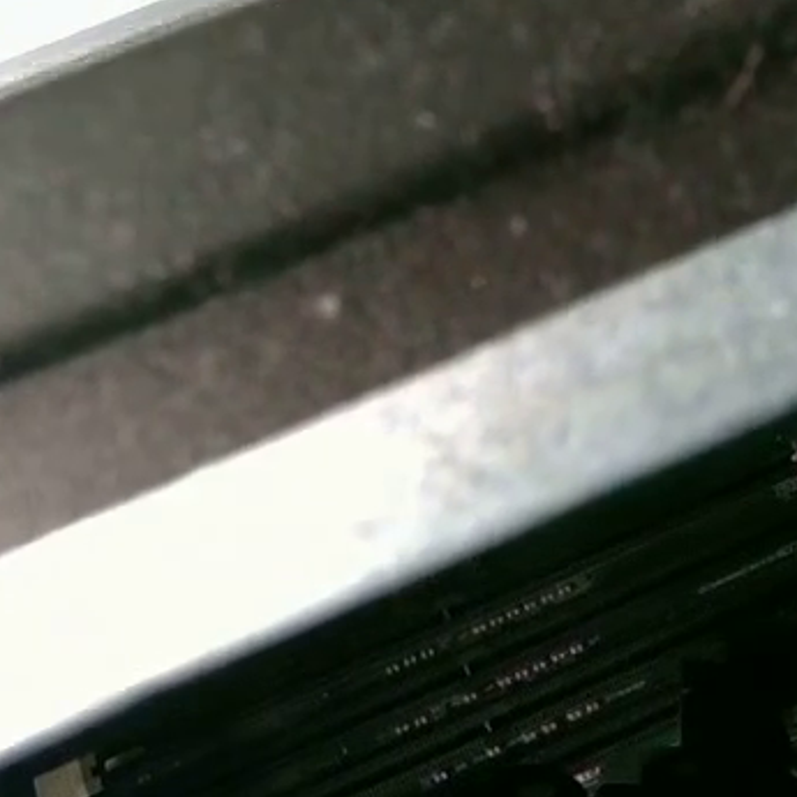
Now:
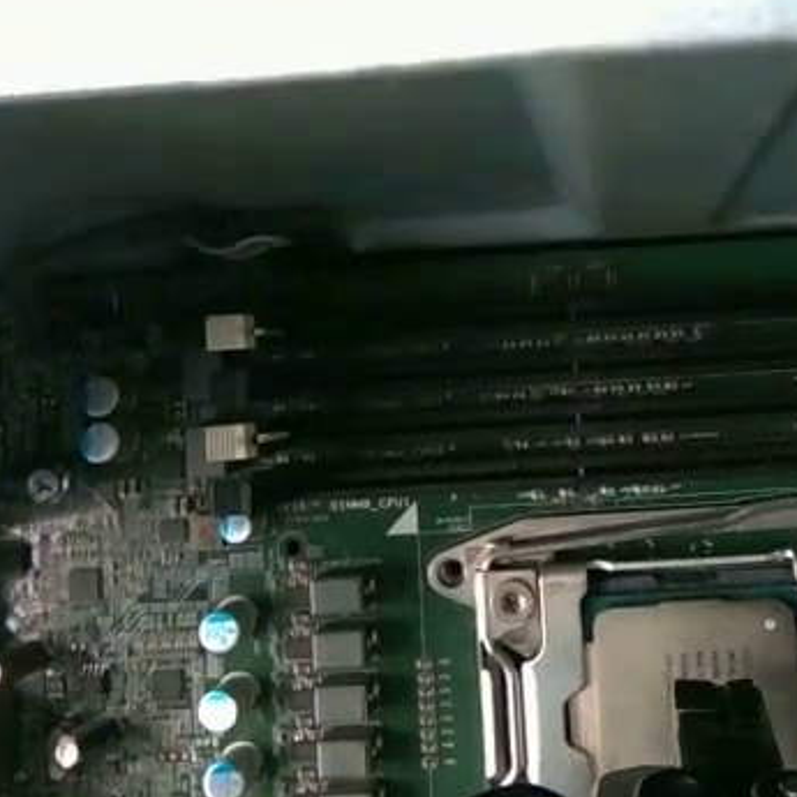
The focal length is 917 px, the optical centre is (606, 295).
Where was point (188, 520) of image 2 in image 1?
out of view
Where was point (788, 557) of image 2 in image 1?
hidden
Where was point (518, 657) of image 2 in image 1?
out of view
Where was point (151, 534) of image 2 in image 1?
out of view
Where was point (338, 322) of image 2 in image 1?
[201, 713]
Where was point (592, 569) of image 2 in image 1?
out of view
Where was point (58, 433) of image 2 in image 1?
out of view
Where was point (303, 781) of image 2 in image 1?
out of view
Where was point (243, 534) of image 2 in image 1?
out of view
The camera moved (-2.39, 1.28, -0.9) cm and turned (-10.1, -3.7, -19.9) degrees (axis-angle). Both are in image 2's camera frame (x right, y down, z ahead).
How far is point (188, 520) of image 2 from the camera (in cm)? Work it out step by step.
Same point in image 1: out of view, so can't triangulate
Estimated depth ≈ 18.4 cm
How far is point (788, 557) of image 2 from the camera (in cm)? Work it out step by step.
Same point in image 1: hidden, so can't triangulate
Estimated depth ≈ 17.6 cm
